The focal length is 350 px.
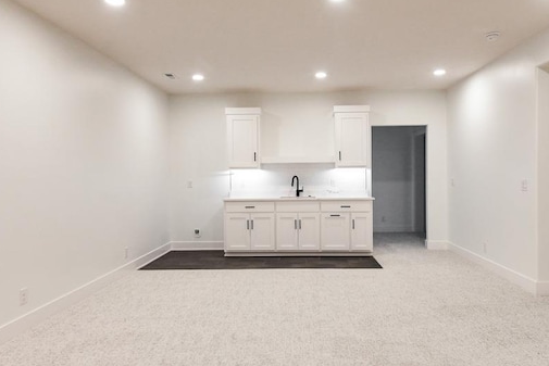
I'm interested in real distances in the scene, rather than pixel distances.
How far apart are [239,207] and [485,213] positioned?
3.49 metres

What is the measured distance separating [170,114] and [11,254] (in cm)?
376

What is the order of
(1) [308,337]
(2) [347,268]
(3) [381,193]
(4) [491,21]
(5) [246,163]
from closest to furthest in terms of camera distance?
(1) [308,337] → (4) [491,21] → (2) [347,268] → (5) [246,163] → (3) [381,193]

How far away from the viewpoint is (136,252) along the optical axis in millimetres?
4961

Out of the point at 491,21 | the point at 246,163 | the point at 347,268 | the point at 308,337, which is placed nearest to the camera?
the point at 308,337

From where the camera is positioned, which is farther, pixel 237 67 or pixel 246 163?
pixel 246 163

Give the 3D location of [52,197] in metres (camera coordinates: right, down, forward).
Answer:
(-2.02, 0.13, 3.34)

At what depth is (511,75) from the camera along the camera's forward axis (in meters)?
3.86

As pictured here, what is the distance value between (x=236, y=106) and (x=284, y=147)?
1.07 metres

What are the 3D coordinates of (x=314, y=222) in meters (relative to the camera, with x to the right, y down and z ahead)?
(0.64, 0.61, 5.43)

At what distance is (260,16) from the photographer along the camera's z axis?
10.5ft

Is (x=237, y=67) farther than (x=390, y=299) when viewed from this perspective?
Yes

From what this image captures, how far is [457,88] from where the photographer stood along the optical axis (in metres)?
5.33

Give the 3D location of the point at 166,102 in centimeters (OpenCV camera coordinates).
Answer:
(-183, -138, 613)

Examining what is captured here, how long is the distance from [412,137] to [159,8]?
6.36 meters

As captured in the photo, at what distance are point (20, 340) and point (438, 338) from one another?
318 cm

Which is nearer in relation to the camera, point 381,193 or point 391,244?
point 391,244

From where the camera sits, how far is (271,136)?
6.06 m

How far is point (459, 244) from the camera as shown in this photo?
17.4 feet

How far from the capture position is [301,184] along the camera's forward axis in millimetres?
6028

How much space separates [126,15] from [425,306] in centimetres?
383

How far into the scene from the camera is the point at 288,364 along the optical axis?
2.29m

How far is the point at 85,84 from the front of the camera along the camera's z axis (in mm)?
3855
